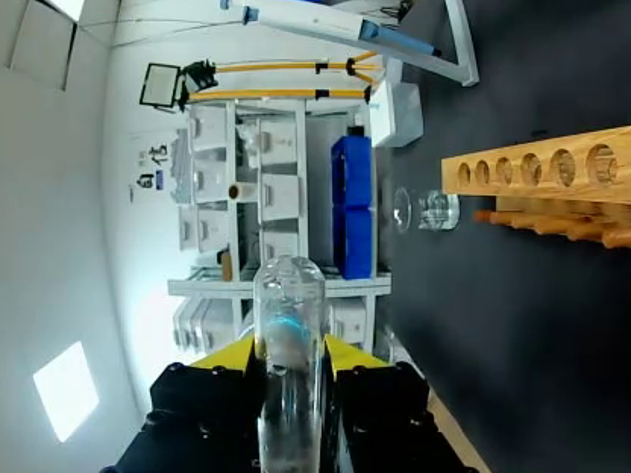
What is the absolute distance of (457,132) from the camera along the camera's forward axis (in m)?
0.409

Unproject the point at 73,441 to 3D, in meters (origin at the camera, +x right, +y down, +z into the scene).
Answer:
(-1.761, 1.597, 1.502)

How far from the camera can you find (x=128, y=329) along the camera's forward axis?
245.0cm

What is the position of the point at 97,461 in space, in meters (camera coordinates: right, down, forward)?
(-1.767, 1.952, 1.714)

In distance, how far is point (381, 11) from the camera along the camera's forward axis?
2167 millimetres

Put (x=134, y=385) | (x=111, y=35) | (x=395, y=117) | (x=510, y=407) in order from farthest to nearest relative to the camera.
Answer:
(x=134, y=385) → (x=111, y=35) → (x=395, y=117) → (x=510, y=407)

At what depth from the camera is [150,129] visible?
7.335ft

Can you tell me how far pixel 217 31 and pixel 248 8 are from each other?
8.226 feet

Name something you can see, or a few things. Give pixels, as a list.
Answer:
- test tube (295,317)
- rack (568,181)

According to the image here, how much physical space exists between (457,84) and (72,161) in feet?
8.151

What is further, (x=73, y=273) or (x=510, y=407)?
(x=73, y=273)

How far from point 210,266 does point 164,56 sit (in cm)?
180.4

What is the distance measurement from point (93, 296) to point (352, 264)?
204.6cm

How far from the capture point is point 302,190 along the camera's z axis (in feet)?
6.015

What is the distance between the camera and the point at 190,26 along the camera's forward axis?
212.8 centimetres

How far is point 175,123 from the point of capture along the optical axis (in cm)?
224.5

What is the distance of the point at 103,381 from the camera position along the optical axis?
2.099 m

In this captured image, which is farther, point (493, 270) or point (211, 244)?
point (211, 244)
